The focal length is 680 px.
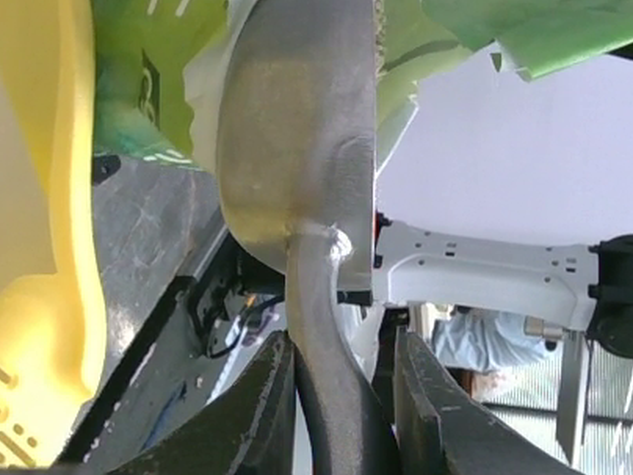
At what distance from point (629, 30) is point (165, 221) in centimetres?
40.9

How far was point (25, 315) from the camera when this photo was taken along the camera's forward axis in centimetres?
28.8

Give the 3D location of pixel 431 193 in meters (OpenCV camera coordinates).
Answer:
(0.163, -0.061, 0.945)

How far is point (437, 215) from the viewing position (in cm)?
96.6

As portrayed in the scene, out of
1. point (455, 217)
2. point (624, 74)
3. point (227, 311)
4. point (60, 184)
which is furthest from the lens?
point (455, 217)

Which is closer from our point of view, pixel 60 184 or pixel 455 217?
pixel 60 184

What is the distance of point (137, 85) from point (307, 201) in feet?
0.364

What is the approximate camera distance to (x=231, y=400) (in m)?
0.099

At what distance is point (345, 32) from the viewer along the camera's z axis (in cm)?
16.1

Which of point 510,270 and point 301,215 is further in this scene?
point 510,270

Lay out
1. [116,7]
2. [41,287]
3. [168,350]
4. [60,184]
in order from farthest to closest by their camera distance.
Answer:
1. [168,350]
2. [41,287]
3. [60,184]
4. [116,7]

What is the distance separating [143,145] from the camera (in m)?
0.262

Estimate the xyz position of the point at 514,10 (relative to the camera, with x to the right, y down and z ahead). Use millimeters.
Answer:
(72, -83, 244)

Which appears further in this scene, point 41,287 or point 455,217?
point 455,217

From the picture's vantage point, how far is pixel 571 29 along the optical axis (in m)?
0.224

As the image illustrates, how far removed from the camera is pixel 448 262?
0.595m

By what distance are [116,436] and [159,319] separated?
101 mm

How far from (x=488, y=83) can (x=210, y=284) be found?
42.7 centimetres

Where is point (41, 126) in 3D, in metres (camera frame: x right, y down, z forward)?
(-0.105, -0.043, 0.266)

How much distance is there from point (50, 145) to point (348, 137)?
15.2 cm

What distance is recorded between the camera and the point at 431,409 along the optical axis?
93 millimetres

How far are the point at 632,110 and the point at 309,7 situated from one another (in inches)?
28.57

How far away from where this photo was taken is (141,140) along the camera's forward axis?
26.1 centimetres
